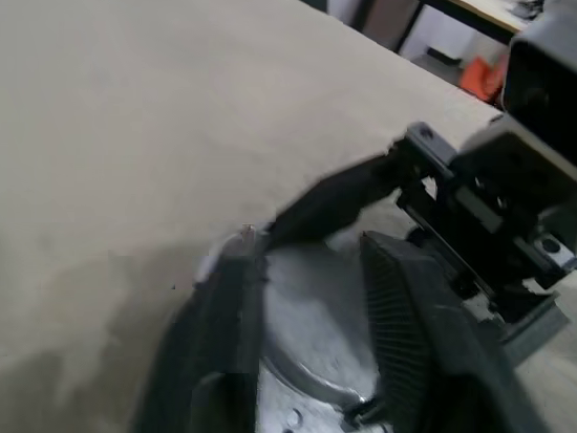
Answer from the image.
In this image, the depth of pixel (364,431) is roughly 12.0 centimeters.
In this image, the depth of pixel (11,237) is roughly 16.3 centimeters.
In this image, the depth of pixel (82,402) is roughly 13.1 centimeters.
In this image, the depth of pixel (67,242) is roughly 17.1 centimeters.
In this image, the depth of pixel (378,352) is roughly 8.7 centimeters.
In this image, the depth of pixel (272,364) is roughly 12.2 centimeters.
